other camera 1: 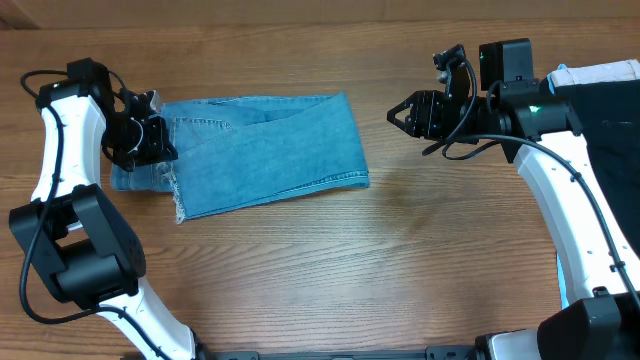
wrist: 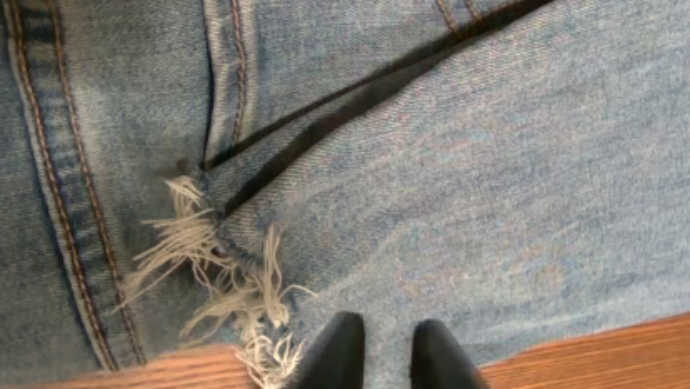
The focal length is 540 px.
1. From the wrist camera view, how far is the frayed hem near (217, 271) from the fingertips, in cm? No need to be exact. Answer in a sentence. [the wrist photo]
That's about 10 cm.
